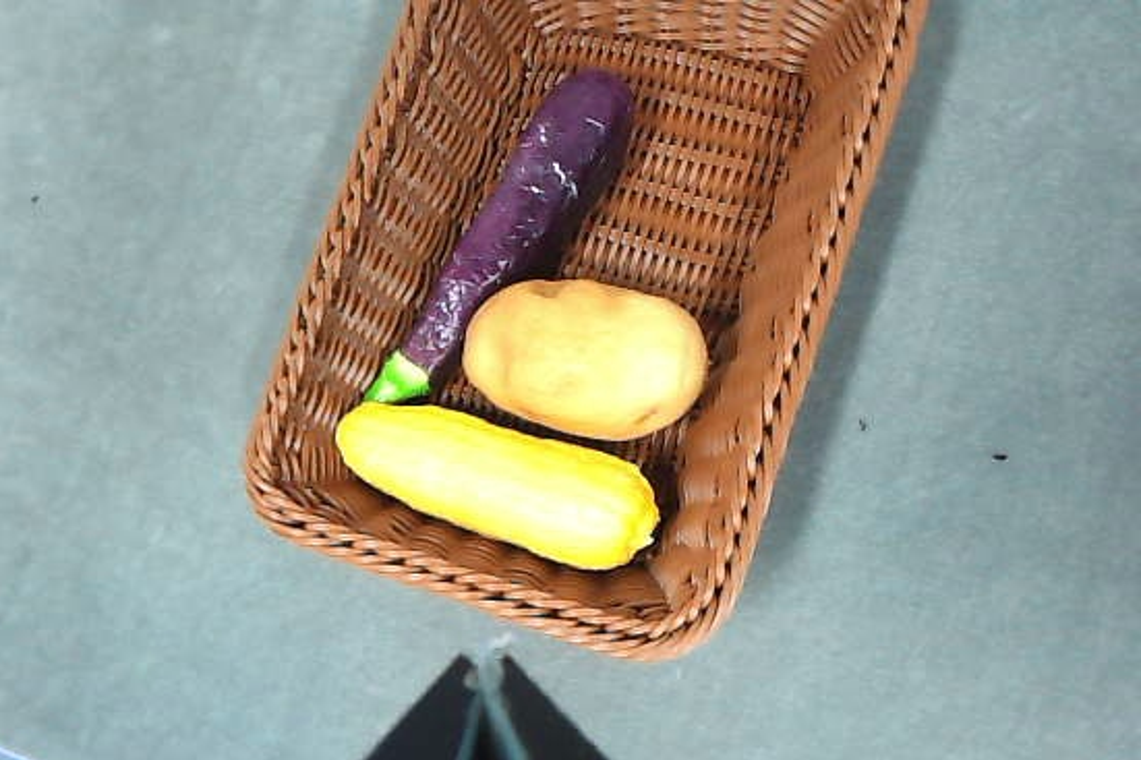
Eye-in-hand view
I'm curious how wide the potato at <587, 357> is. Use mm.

56 mm

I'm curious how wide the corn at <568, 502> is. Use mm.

40 mm

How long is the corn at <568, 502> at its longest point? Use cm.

13 cm

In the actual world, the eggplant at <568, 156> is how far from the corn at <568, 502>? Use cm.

14 cm

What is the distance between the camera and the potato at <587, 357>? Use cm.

34 cm

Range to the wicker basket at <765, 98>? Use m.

0.41 m

